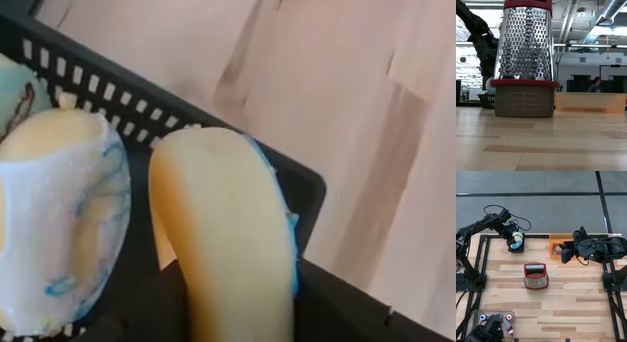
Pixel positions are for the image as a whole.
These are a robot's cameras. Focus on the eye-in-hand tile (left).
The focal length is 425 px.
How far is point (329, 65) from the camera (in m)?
0.247
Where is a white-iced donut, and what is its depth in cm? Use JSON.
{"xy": [50, 243], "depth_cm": 13.0}
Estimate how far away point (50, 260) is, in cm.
13.2
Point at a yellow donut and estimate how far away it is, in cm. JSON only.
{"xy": [226, 268], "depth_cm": 8.5}
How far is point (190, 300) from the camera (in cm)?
8.9
